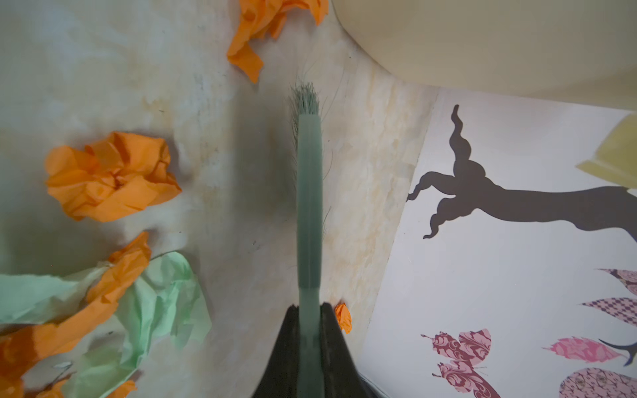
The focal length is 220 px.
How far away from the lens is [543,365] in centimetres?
39.1

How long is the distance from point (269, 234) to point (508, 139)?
418 millimetres

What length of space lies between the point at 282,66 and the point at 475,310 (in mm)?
552

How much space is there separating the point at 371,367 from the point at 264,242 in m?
0.67

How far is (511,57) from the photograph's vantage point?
0.418 feet

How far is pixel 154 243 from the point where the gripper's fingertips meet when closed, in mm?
103

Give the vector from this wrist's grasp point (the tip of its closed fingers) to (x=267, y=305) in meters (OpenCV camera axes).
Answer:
(-0.043, 0.063, 0.139)

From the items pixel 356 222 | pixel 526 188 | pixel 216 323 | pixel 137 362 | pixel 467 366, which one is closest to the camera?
pixel 137 362

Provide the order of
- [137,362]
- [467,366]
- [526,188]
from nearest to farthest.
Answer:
1. [137,362]
2. [526,188]
3. [467,366]

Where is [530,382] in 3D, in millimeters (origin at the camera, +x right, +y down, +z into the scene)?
(404, 331, 408)

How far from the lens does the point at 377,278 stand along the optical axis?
47.9cm

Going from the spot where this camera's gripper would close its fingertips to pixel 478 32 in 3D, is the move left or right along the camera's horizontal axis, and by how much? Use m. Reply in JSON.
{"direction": "right", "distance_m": 0.091}

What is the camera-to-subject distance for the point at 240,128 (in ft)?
0.49

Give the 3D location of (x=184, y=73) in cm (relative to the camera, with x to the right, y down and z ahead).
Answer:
(-6.5, -5.7, 11.7)

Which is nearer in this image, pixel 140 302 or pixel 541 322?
pixel 140 302

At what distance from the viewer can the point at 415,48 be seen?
158 mm

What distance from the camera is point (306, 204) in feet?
0.26

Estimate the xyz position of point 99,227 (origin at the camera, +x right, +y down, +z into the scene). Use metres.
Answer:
(-0.109, 0.018, 0.116)

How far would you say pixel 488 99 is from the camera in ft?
1.23

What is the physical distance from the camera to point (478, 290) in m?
0.44

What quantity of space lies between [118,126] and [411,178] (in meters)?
0.43

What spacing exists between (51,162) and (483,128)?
0.51 m

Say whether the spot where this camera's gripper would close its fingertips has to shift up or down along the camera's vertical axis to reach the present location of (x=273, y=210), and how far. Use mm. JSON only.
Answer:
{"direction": "up", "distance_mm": 33}

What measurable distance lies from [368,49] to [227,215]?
17.5cm

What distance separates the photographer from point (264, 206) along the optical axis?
0.611 feet

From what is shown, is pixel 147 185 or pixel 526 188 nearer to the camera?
pixel 147 185
